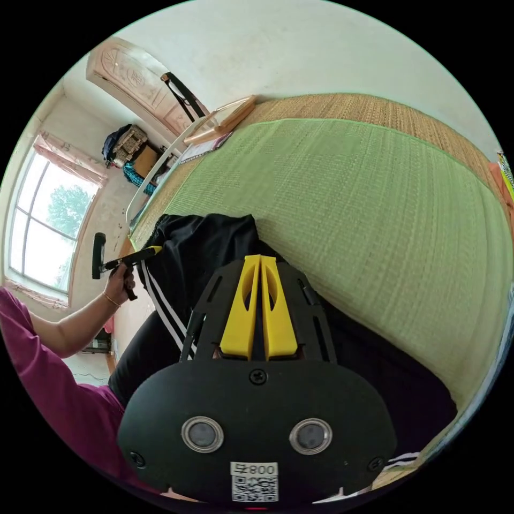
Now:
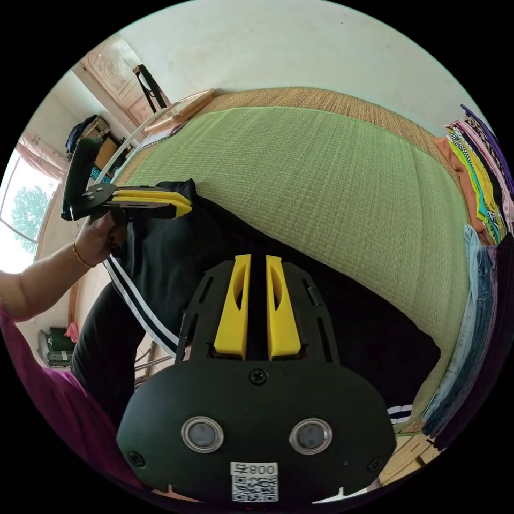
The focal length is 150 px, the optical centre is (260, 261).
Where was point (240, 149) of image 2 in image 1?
[306, 178]
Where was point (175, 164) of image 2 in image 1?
[226, 188]
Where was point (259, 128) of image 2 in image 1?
[324, 149]
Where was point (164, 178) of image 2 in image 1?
[213, 204]
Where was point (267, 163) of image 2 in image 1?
[344, 203]
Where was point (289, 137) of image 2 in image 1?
[364, 166]
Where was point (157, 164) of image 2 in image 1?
[203, 184]
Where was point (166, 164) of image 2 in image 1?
[214, 185]
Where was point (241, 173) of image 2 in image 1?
[313, 214]
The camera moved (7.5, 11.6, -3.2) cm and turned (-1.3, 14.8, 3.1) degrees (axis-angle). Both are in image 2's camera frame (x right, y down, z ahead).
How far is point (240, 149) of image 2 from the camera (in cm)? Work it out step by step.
Same point in image 1: (306, 178)
Lens distortion: too large to triangulate
Estimated depth ~ 37.4 cm
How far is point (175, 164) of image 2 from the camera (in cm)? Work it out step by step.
Same point in image 1: (226, 188)
Lens distortion: too large to triangulate
Estimated depth ~ 44.0 cm
